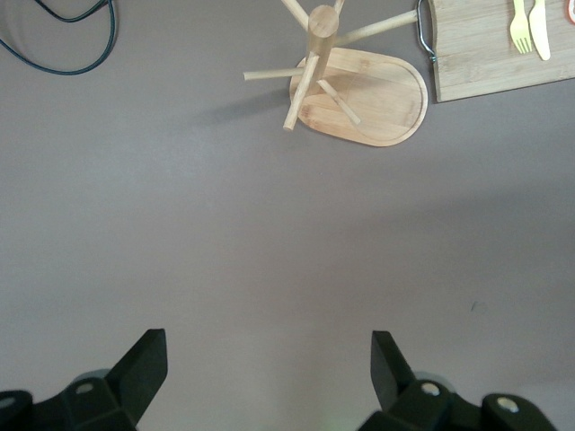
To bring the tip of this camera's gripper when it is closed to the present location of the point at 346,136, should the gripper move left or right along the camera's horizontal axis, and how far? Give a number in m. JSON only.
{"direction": "right", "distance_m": 0.100}

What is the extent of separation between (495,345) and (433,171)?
343mm

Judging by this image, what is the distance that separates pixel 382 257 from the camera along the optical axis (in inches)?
23.82

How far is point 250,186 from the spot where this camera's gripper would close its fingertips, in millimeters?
444

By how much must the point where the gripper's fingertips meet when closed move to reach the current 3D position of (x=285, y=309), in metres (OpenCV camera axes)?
(0.001, 0.100, 0.464)

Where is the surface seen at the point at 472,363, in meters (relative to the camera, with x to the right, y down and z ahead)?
(0.335, 0.266, 0.637)

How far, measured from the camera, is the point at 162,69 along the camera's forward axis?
55.8 cm

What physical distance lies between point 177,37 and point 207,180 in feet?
0.753

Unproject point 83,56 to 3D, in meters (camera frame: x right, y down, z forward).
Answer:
(-0.335, -0.264, 0.557)

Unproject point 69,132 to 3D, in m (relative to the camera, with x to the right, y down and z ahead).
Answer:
(-0.371, -0.146, 0.581)

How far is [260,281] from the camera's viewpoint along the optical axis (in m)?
0.620

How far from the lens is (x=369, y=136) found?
1.829 ft

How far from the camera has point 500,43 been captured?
520 millimetres

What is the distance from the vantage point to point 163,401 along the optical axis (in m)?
0.673

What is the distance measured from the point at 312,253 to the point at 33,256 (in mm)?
501

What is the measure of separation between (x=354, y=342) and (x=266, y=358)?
166 mm

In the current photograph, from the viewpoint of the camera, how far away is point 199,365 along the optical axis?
656 millimetres

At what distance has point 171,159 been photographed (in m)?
0.584

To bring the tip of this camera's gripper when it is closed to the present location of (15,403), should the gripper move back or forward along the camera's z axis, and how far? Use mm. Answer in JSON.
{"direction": "back", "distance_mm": 68}

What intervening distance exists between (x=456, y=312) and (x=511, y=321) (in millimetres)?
101

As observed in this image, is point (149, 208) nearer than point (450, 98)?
No

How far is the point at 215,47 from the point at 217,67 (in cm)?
3.1

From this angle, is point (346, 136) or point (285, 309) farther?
point (285, 309)

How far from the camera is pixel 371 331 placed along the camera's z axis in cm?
63.2
